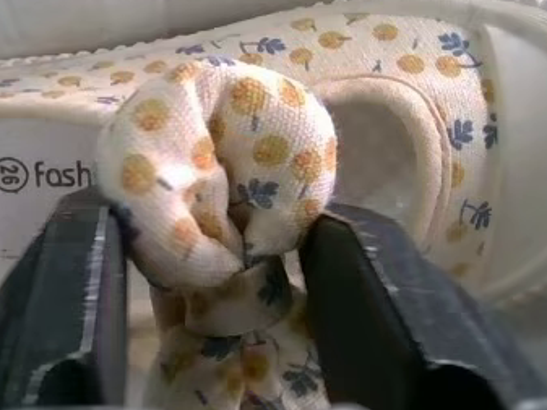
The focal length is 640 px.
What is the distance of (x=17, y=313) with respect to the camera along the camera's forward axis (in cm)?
6.4

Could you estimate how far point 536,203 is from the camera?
145 mm

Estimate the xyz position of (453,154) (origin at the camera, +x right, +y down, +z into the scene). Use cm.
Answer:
(3.6, -1.0, 13.6)

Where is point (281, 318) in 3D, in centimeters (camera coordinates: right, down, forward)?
(0.1, 1.7, 10.0)

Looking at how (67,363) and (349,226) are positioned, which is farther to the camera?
(349,226)

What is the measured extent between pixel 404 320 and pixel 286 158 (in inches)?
1.16

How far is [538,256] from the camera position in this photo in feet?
0.49

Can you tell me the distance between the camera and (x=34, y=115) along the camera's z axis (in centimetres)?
12.8

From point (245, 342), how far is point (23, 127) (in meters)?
0.07

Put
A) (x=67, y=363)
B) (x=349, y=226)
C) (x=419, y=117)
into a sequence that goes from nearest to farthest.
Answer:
(x=67, y=363) < (x=349, y=226) < (x=419, y=117)

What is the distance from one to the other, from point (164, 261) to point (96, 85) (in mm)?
69

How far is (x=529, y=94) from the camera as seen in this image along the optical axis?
0.465ft

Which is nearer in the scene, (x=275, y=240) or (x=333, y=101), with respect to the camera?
(x=275, y=240)

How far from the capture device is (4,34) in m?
0.15

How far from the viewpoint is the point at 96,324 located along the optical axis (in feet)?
0.21

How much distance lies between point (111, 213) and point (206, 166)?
1.4 cm

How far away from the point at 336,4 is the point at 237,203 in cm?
8.0

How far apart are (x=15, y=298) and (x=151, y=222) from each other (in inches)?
0.88

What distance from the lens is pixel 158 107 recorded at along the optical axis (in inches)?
3.35

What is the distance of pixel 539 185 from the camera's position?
0.472 ft

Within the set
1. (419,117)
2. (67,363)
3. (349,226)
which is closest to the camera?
(67,363)

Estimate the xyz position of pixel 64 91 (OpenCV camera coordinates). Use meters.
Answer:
(-0.046, -0.025, 0.135)

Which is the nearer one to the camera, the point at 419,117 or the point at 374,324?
the point at 374,324
